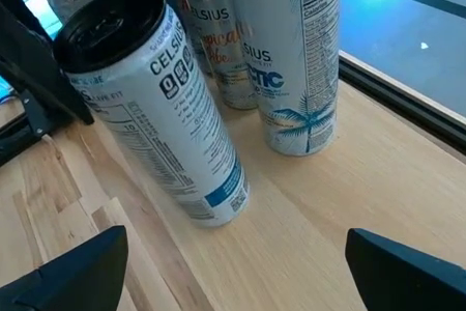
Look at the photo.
If the robot picked up the white can at (208,18), which way would it have to carry it in the image to reach the teal palm graphic at (309,119), down or up? Answer in JSON.
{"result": "down"}
To avoid the teal palm graphic at (309,119), does the gripper go right or left? Answer in JSON.
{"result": "left"}
Suppose the gripper slides to the right. Is it moving toward the white can at (208,18)? Answer in JSON.
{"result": false}
Is advancing the gripper 7.9 cm enough to take its fingertips past the white can at (208,18)? Answer in JSON.
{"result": false}
